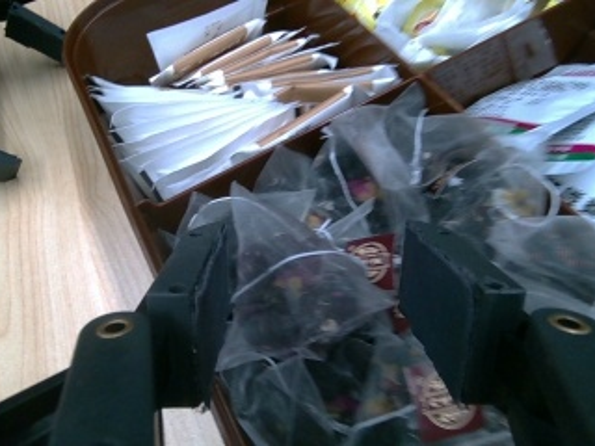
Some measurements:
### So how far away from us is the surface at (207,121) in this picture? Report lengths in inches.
6.4 inches

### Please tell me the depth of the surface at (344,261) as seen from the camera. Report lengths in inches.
4.9 inches

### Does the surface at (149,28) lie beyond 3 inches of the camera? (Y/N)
Y

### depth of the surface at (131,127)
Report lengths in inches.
6.5 inches

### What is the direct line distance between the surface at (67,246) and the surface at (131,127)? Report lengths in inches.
3.1 inches

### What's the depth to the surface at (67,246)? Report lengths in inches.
7.9 inches

